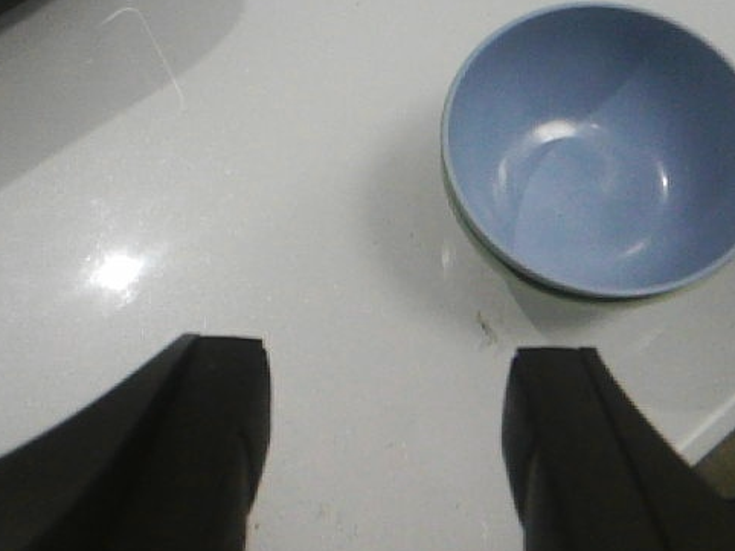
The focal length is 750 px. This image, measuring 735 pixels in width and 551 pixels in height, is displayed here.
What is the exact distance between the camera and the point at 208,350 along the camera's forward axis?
114 mm

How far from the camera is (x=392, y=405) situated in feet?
1.126

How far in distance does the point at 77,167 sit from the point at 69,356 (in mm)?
104

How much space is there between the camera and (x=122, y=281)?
0.379 meters

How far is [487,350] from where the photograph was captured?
0.347 metres

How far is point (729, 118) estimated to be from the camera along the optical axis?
31.2cm

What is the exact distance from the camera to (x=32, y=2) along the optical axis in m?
0.450

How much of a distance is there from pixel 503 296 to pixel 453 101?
0.101 meters

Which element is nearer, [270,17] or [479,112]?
[479,112]

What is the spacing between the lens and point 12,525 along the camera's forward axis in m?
0.071

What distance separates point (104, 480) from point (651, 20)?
0.311m

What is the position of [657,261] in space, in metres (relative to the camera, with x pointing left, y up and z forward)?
(-0.127, 0.006, 0.323)

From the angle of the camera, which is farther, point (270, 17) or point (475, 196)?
point (270, 17)

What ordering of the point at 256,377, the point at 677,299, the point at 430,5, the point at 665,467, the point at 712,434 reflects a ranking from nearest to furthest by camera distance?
1. the point at 665,467
2. the point at 256,377
3. the point at 712,434
4. the point at 677,299
5. the point at 430,5

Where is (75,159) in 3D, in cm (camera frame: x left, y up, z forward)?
(15.7, 6.3, 40.8)

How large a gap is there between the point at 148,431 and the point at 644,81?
0.312 m

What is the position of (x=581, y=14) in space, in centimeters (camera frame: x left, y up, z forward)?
(-9.5, 11.6, 32.3)

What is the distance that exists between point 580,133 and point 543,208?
0.143 feet

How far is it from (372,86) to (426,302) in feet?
0.421

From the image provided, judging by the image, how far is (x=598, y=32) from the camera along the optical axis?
1.081 feet

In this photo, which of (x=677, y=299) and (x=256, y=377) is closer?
(x=256, y=377)

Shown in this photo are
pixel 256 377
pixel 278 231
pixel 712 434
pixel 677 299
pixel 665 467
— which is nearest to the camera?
pixel 665 467

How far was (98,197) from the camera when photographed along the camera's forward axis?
1.305 feet
